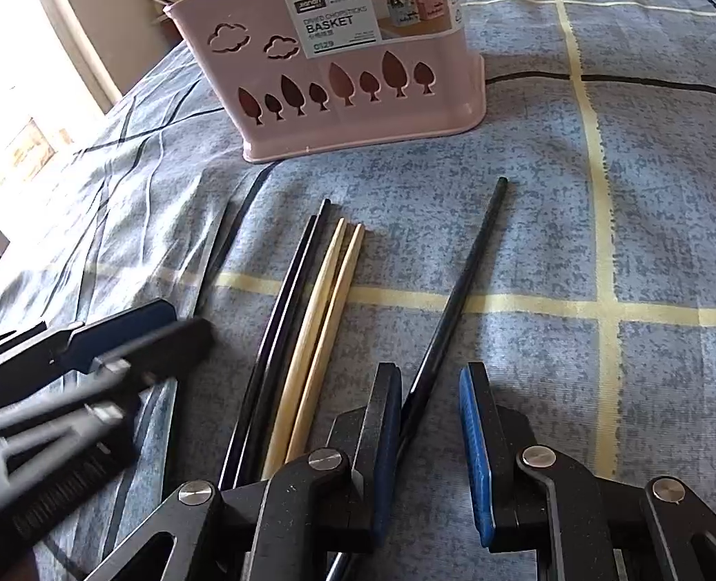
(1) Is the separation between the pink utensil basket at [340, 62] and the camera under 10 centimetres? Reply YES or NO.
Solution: NO
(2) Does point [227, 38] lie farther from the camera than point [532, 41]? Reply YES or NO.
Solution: NO
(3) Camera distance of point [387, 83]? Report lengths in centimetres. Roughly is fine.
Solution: 19 centimetres
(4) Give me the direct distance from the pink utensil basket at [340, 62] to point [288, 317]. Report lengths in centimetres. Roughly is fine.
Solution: 12 centimetres
